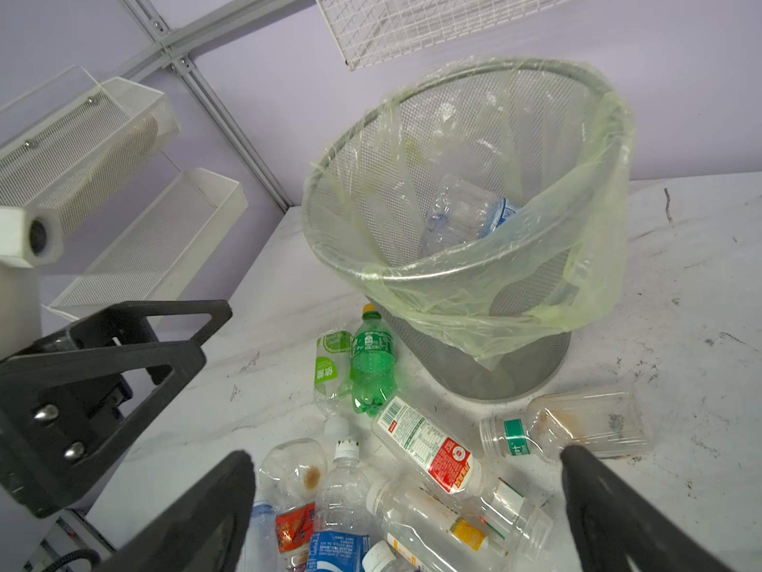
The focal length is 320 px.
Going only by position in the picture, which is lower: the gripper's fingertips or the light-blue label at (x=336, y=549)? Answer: The light-blue label at (x=336, y=549)
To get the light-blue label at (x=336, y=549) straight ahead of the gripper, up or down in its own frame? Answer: Down
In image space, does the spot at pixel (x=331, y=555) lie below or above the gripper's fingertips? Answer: Below
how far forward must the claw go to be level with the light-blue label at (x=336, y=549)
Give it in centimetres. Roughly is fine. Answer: Approx. 12 centimetres
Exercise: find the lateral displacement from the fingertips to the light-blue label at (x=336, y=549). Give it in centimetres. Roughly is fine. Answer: 7 centimetres left
